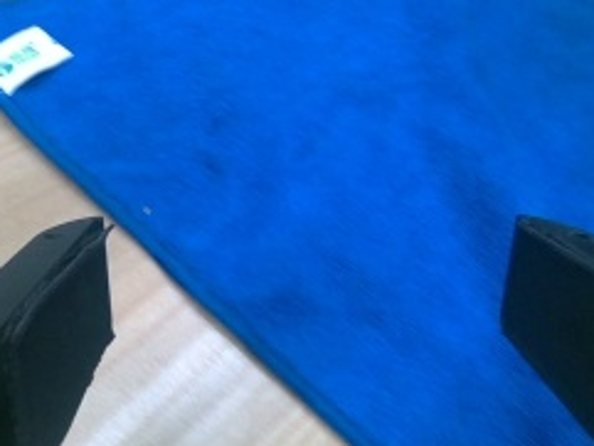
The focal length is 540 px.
**Question:** In terms of distance to the camera, which is greater: pixel (471, 363) or pixel (499, 235)?
a. pixel (499, 235)
b. pixel (471, 363)
**Answer:** a

**Question:** Tell me if pixel (289, 92) is nearer to the camera than 0.3 m.
a. No
b. Yes
**Answer:** b

**Question:** How far into the scene is pixel (393, 363), counting from the camera?
a. 0.172 m
b. 0.079 m
**Answer:** a

**Question:** How far away from the viewer does pixel (89, 154) sit?
a. 0.335 m
b. 0.194 m
**Answer:** b

**Question:** Work out how far pixel (272, 57) is from the camera's viewpoint.
a. 0.242 m
b. 0.124 m
c. 0.064 m
**Answer:** a

**Question:** Work out how far pixel (89, 154) is from pixel (499, 235).
a. 0.098 m
b. 0.157 m
c. 0.252 m
d. 0.405 m
**Answer:** b

**Question:** Pixel (72, 65) — depth?
a. 0.143 m
b. 0.217 m
**Answer:** b

**Question:** What's the distance between pixel (471, 363) and pixel (272, 57)?
a. 0.258 m
b. 0.152 m
**Answer:** b

